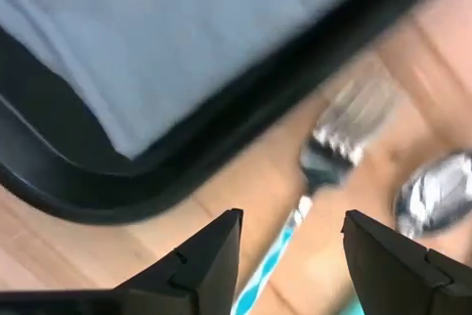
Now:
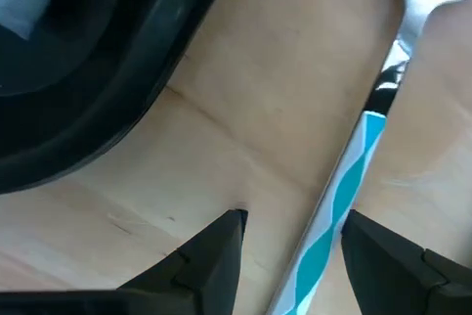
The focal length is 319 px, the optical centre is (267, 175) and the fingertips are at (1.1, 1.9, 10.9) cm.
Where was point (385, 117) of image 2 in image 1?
[292, 232]
